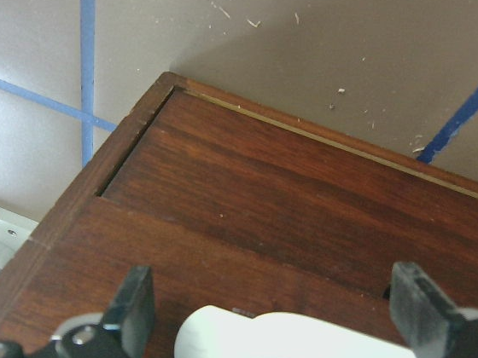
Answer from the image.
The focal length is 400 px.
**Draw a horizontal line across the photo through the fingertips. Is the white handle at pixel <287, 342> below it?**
yes

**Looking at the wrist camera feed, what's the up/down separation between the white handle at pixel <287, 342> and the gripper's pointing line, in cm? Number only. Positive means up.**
-3.7

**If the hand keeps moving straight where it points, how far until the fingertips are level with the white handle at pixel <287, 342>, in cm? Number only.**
0.5

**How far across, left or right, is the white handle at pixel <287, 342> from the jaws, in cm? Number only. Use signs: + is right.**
0.7

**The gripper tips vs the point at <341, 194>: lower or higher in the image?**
lower

